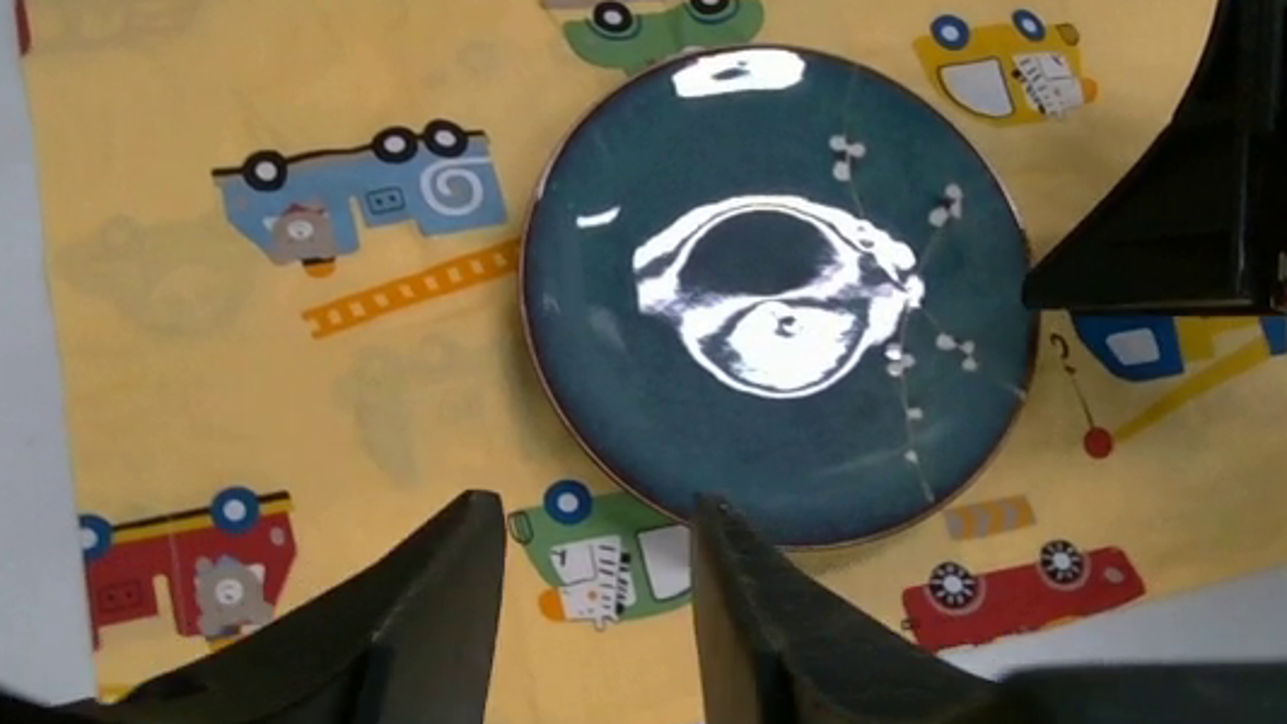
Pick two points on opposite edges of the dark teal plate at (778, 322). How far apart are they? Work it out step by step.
Real span ≈ 21.0 cm
Edges: (530, 227), (1029, 360)
Span in pixels = sqrt((1029 - 530)^2 + (360 - 227)^2) = 516 px
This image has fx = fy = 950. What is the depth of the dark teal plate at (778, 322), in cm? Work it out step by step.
Depth = focal length * real span / span in pixels = 950 * 21.0 / 516 = 38.7 cm
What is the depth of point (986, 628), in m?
0.38
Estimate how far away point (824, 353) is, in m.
0.40
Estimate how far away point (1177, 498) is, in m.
0.41
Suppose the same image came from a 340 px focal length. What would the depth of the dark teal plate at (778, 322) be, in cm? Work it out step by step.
Depth = focal length * real span / span in pixels = 340 * 21.0 / 516 = 13.8 cm
